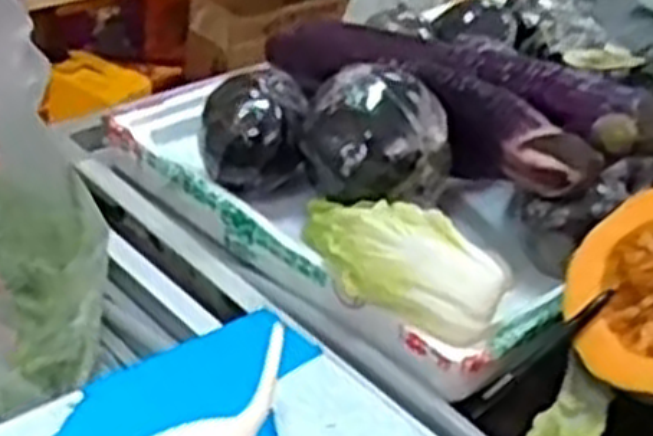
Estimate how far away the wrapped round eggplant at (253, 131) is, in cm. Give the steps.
Edge pixels: (251, 69), (250, 194)
True size ≈ 11.5 cm
Size in pixels = sqrt((251 - 250)^2 + (194 - 69)^2) = 125 px
Focal length ≈ 1100 px
Distance = focal length * true size / size in pixels = 1100 * 11.5 / 125 = 101.2 cm
